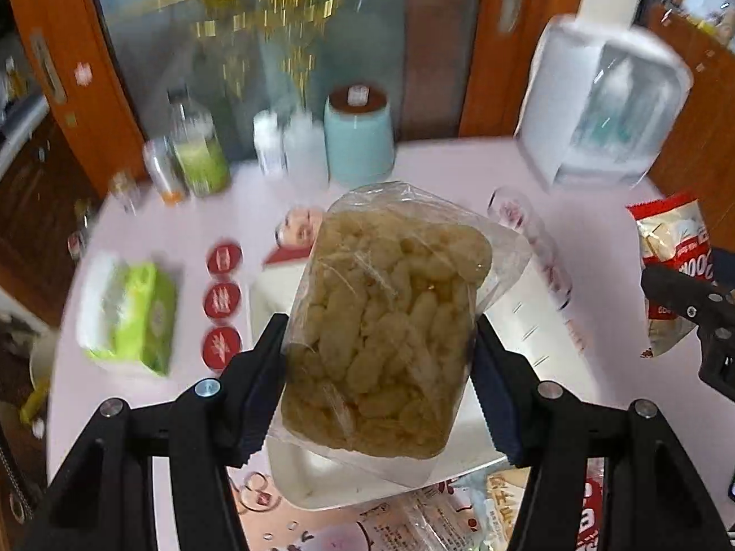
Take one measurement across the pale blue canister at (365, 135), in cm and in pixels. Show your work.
Physical size ≈ 9.9 cm
Edge pixels: (325, 140), (393, 132)
Size in the image = √((393 − 325)² + (140 − 132)²) = 68 px
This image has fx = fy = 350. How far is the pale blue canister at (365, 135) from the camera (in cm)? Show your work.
Distance from the camera = focal length × physical size ÷ size in the image = 350 × 9.9 ÷ 68 = 51.0 cm
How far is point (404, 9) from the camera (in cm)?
45.0
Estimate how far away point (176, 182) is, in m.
0.487
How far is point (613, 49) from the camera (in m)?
0.342
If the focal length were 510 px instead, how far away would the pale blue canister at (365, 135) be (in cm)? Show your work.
Distance from the camera = focal length × physical size ÷ size in the image = 510 × 9.9 ÷ 68 = 74.2 cm
